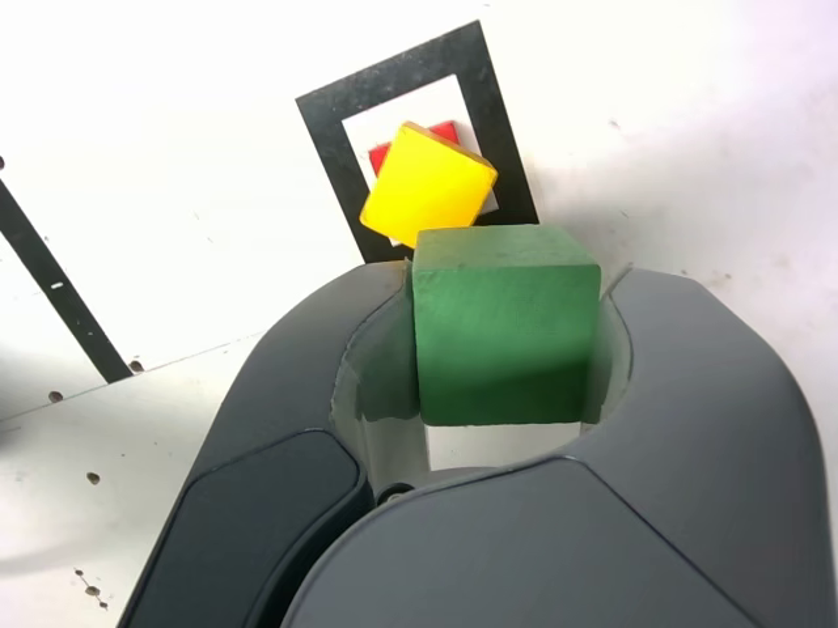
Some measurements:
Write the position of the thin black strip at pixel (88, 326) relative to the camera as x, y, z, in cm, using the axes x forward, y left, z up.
(31.3, 20.2, -0.7)
